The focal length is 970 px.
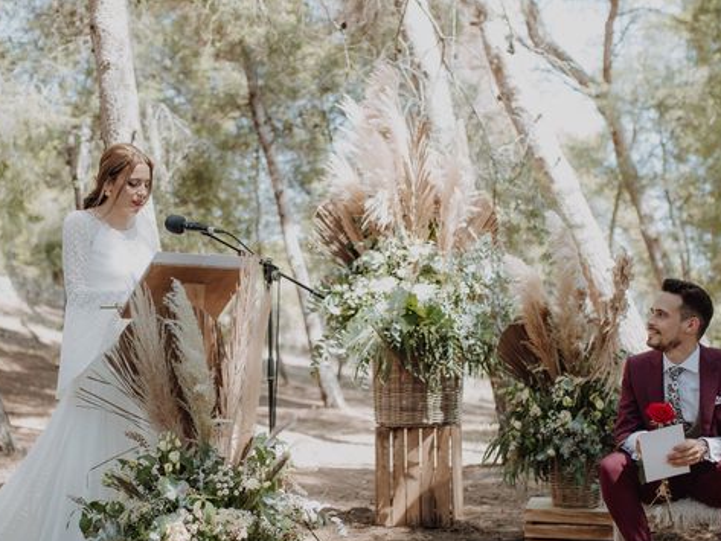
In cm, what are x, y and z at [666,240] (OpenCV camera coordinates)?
(625, -62, 1952)

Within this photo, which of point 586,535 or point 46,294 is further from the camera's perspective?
point 46,294

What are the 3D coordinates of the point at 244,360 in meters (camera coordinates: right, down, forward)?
(-0.35, 0.27, 2.96)

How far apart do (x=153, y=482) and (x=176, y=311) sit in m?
0.57

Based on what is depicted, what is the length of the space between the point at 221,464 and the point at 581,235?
3.92 meters

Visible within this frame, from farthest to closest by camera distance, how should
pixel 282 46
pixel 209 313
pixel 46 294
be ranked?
1. pixel 46 294
2. pixel 282 46
3. pixel 209 313

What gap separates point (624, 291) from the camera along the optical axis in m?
4.37

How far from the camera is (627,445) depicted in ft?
12.3

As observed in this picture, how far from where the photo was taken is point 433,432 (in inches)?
206

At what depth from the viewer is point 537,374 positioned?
15.6 feet

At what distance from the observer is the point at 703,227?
12810 millimetres

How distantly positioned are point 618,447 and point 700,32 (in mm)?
10826

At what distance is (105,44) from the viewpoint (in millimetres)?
4941

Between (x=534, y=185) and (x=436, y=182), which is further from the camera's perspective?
(x=534, y=185)

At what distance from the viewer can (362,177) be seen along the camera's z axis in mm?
5354

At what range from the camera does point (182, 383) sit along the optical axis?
296 cm

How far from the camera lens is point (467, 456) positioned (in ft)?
30.6

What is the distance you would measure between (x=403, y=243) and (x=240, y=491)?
7.86ft

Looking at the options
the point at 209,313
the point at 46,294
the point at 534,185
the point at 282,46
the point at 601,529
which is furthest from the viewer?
the point at 46,294

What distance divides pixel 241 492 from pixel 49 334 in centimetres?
1764

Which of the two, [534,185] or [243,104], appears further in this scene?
[243,104]

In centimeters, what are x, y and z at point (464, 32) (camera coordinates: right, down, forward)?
(108, -248, 1010)

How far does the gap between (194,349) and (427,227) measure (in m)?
2.64
